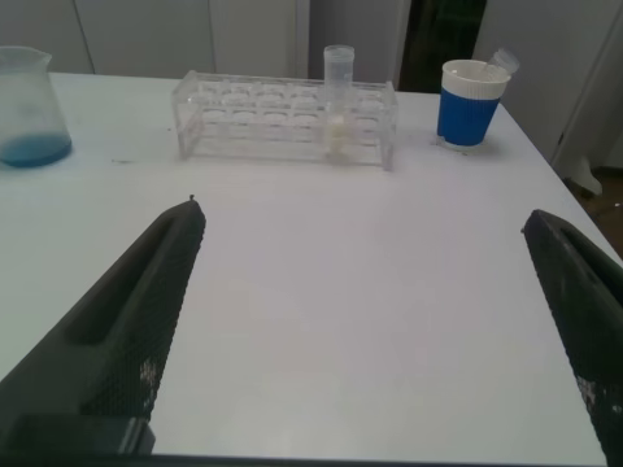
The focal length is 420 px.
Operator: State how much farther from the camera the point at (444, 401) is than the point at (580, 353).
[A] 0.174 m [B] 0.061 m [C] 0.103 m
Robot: [A] 0.174 m
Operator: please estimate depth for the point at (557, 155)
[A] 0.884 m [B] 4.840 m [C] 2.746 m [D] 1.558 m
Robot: [D] 1.558 m
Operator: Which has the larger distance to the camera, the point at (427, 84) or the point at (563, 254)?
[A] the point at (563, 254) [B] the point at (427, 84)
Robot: [B] the point at (427, 84)
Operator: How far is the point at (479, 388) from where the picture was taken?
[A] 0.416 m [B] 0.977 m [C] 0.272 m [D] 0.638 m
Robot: [C] 0.272 m
